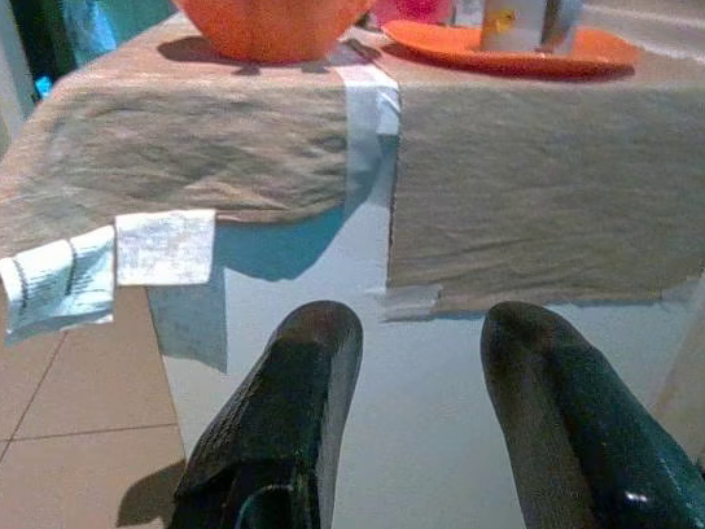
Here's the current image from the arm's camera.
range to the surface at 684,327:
545 mm
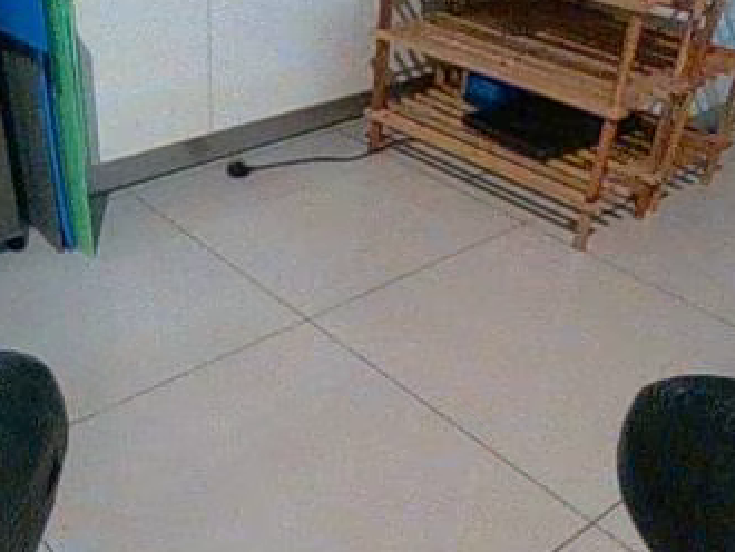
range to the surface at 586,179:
1721 mm
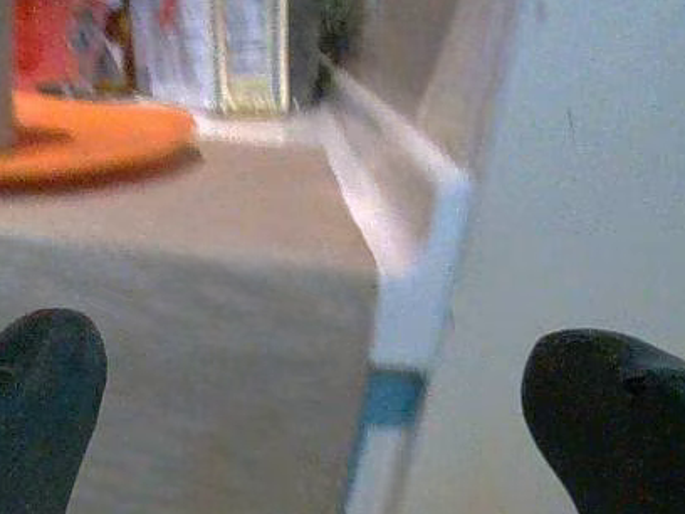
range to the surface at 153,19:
555 mm
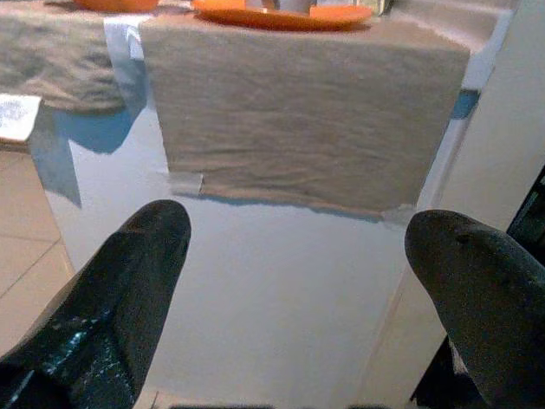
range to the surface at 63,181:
503 mm
